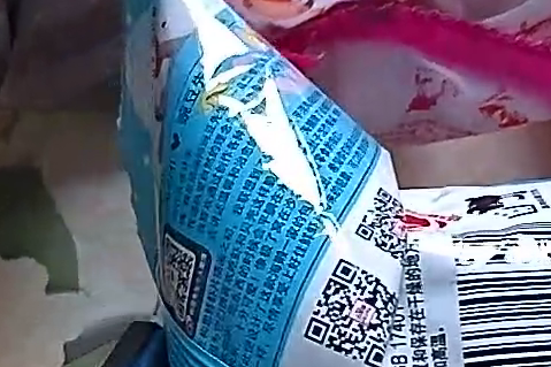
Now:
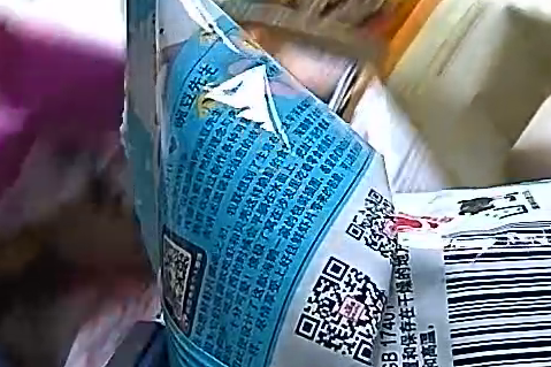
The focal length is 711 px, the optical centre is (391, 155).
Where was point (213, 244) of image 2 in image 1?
moved
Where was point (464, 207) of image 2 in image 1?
moved
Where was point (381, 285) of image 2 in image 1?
moved
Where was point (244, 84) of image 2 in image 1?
moved
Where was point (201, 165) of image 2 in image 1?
moved
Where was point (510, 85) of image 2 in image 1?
out of view
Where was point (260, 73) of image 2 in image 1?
moved
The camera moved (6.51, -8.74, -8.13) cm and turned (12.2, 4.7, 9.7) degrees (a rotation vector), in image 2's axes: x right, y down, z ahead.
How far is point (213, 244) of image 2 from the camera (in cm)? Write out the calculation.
In image 1: it moved, so can't triangulate
Depth by eye ≈ 9.1 cm
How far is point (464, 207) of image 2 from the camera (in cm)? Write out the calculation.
In image 1: it moved, so can't triangulate
Depth by eye ≈ 10.6 cm
